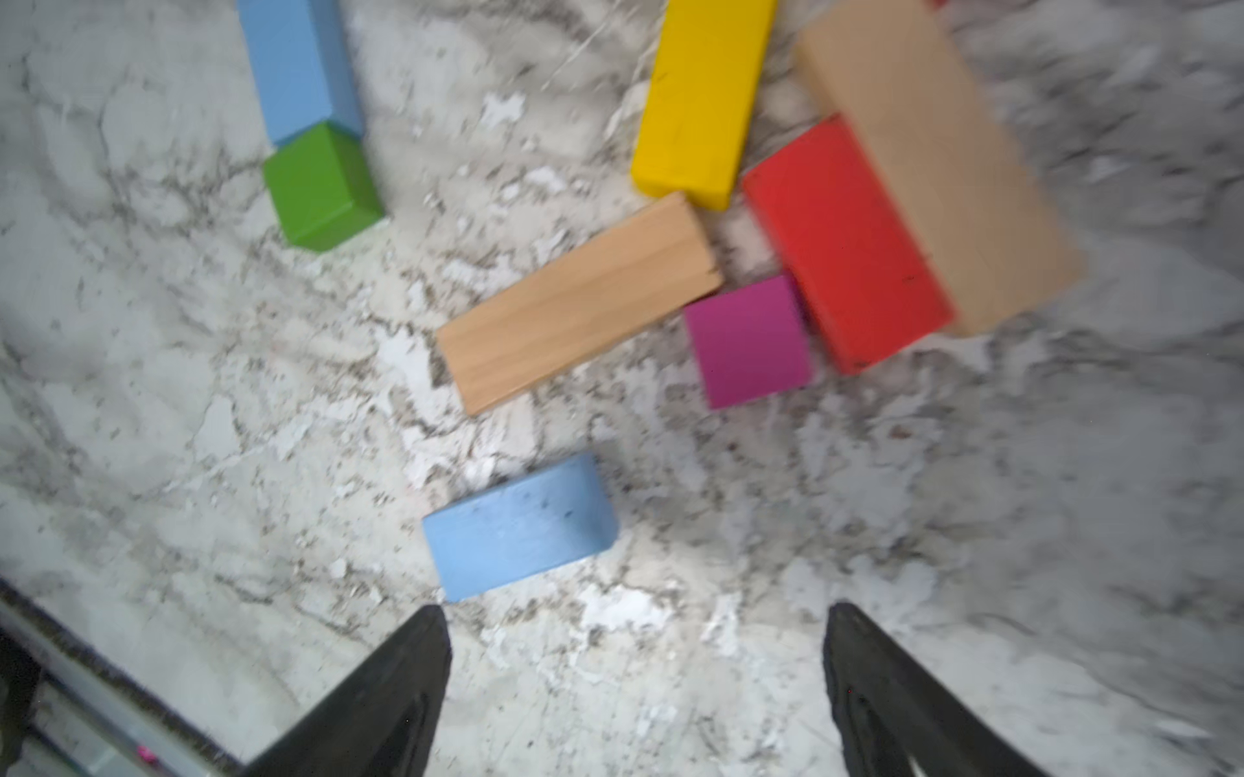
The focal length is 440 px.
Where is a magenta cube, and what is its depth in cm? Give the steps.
Pixel: (746, 338)
Endpoints: (696, 357), (806, 325)
Size in pixels = √((806 − 696)² + (357 − 325)²) = 115 px
True size ≈ 3.1 cm
Distance = focal length × true size ÷ size in pixels = 440 × 3.1 ÷ 115 = 11.9 cm
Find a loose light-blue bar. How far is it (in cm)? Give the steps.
Pixel: (519, 528)
Endpoints: (504, 483), (537, 573)
Size in pixels = √((537 − 504)² + (573 − 483)²) = 96 px
True size ≈ 2.9 cm
Distance = focal length × true size ÷ size in pixels = 440 × 2.9 ÷ 96 = 13.3 cm
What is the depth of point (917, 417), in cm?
13.0
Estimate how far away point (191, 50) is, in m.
0.175
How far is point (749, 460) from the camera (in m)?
0.140
